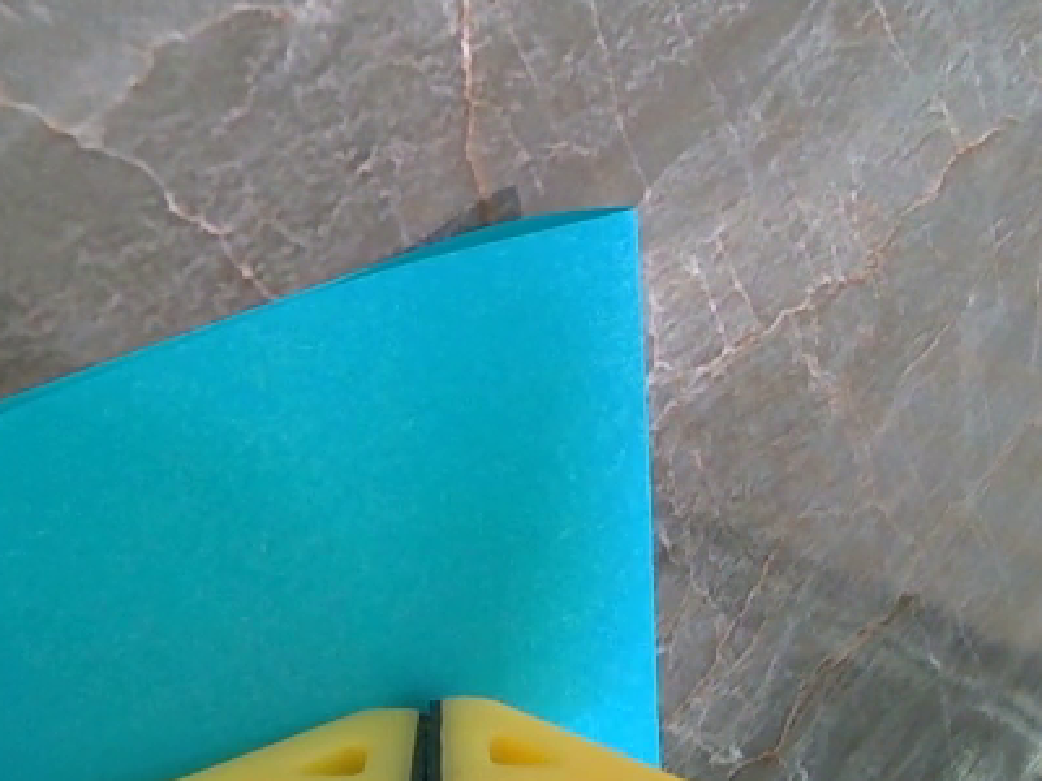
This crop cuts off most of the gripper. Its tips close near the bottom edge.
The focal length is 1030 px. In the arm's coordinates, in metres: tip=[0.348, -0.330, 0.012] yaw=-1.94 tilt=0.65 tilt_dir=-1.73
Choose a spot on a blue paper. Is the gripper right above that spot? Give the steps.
Blue paper: pixel (358, 495)
Spot straight below the gripper: (418, 747)
Gap right in the image ≈ -0.007 m
Gap up in the image ≈ 0.028 m
Image right, in the arm's axes = (cos(yaw), sin(yaw)) = (cos(-1.94), sin(-1.94)) = (-0.361, -0.933)
Image up, in the arm's axes = (-sin(yaw), cos(yaw)) = (0.933, -0.361)
Move = gap right · image right + gap up · image up = -0.007 · (-0.361, -0.933) + 0.028 · (0.933, -0.361) = (0.029, -0.004) m
Target = tip + move = (0.348, -0.330) + (0.029, -0.004) = (0.377, -0.334) m
Distance to move = √(0.029² + (-0.004)²) = 0.029 m
Lined up (within 0.02 m)? 0.029 ≥ 0.02, so no
